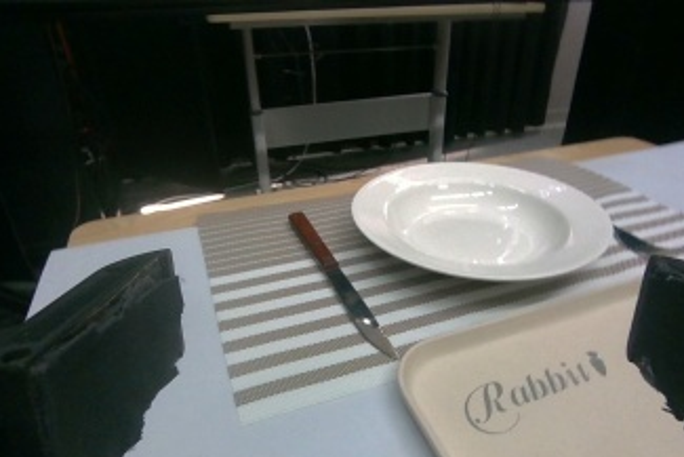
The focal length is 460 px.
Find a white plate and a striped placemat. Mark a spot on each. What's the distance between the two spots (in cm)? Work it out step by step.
White plate: at (480, 222), depth ≈ 42.7 cm
Striped placemat: at (302, 361), depth ≈ 28.6 cm
Gap in the image plane ≈ 17.7 cm
Depth gap = 42.7 - 28.6 = 14.1 cm
Total distance = √(gap in the image plane² + depth gap²) = √(17.7² + 14.1²) = 22.6 cm
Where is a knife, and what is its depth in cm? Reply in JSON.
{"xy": [360, 312], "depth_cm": 32.3}
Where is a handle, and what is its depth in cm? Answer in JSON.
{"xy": [308, 234], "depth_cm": 40.3}
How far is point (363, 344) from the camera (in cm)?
29.9
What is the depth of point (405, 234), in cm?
39.8
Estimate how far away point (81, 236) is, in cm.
46.8
